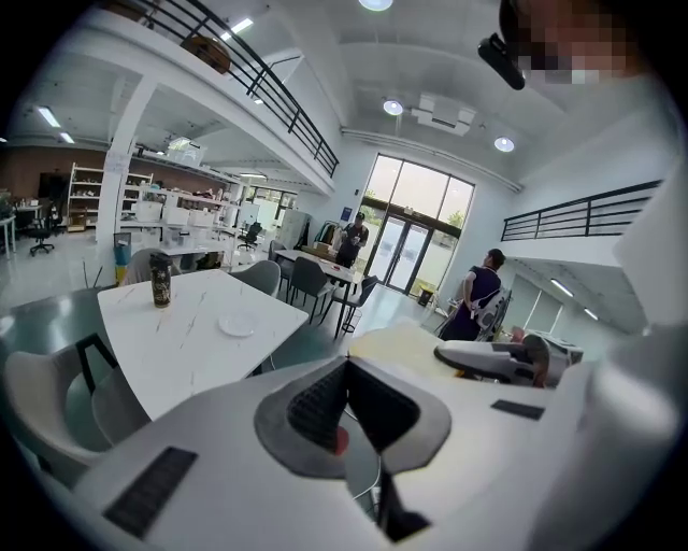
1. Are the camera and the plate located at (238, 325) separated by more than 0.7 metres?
No
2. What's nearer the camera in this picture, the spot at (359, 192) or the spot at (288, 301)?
I'd say the spot at (288, 301).
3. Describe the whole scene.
A fisheye view shows a bright, high-ceilinged room with white tables, grey chairs, shelves and black-railed upper levels. Two people are standing in the room, near tall glass doors and windows. A gripper fills the foreground, and a nearby marble-patterned table holds a dark container and a small white dish.
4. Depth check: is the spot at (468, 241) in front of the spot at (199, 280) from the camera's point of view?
No
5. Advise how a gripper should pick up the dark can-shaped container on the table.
Grip it gently around the middle of its sides and keep it upright while lifting.
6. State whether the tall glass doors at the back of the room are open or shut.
The glass doors look shut.
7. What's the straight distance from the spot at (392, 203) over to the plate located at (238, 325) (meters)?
Straight line: 5.41 metres.
